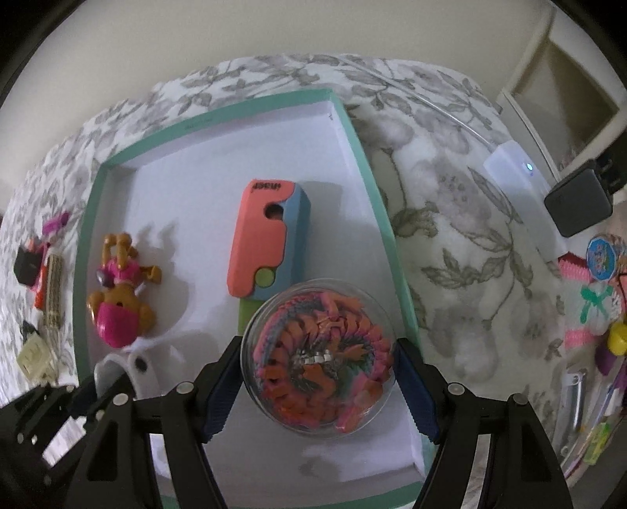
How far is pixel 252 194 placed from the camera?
5.24 inches

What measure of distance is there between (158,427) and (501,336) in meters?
0.201

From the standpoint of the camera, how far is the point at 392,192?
0.523ft

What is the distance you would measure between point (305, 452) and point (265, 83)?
329 millimetres

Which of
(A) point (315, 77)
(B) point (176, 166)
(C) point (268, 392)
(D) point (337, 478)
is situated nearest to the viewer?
(C) point (268, 392)

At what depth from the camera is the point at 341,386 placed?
93 mm

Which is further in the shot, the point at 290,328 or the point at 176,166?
the point at 176,166

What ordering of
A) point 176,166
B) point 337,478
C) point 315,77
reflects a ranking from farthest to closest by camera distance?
point 315,77, point 176,166, point 337,478

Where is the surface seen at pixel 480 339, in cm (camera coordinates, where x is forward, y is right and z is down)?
(13.4, 11.1, 4.3)

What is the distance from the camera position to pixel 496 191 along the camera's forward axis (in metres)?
0.163

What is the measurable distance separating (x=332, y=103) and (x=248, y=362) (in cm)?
19.4

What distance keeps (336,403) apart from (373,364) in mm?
23

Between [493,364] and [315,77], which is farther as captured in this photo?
[315,77]

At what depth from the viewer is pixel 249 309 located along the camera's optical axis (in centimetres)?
12.3

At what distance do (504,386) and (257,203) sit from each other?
21.2 centimetres

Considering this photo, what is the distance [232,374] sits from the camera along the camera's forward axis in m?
0.087

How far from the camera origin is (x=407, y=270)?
14.6 cm

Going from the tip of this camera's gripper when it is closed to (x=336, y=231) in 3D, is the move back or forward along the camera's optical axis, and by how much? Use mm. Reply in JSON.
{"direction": "forward", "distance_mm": 21}

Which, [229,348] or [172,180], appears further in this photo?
[172,180]

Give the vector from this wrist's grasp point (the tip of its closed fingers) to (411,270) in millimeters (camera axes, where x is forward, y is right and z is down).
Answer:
(17, 59, -40)

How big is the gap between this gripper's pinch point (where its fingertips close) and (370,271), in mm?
52

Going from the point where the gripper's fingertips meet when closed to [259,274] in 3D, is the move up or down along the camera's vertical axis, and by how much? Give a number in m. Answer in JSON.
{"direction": "up", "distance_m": 0.037}

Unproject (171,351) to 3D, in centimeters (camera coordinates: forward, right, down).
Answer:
(13.1, -9.6, 4.9)

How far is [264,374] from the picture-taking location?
87 millimetres

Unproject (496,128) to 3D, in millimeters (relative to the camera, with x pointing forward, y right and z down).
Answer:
(189, 214, -178)

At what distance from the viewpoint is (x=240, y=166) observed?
0.164 meters
